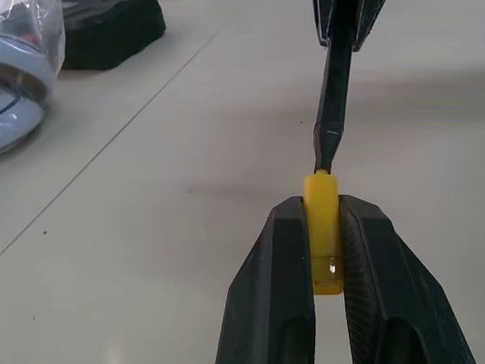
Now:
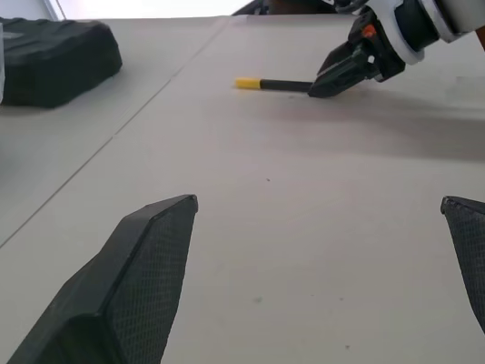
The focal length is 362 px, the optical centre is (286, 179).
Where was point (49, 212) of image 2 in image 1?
[109, 156]
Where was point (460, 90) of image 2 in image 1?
out of view
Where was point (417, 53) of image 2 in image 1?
moved
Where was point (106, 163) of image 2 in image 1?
[155, 114]
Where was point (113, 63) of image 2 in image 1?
[157, 26]
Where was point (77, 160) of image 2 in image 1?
[130, 113]
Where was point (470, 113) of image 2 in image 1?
out of view
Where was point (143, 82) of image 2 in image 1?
[185, 43]
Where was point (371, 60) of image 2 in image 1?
moved
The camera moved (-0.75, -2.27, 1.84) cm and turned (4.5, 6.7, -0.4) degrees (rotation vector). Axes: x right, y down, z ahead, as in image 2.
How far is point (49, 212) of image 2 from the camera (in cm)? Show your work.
Same point in image 1: (109, 156)
Lens distortion: small
With the camera's turn undone = (109, 156) rotated by (-4.5, -6.7, 0.4) degrees = (54, 182)
Disparity in y = 182 - 212 = -30 px
Pixels from centre = 182 - 179 = 3 px
Depth = (focal length · move down - pixels from centre · move ahead) / disparity = (362 · (-2.27) - 3 · 1.84) / (-30) = (-821.74 - 5.52) / (-30) = -827.26 / (-30) = 27.6 cm
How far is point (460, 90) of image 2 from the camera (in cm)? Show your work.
Same point in image 1: out of view, so can't triangulate
Depth ≈ 38.5 cm
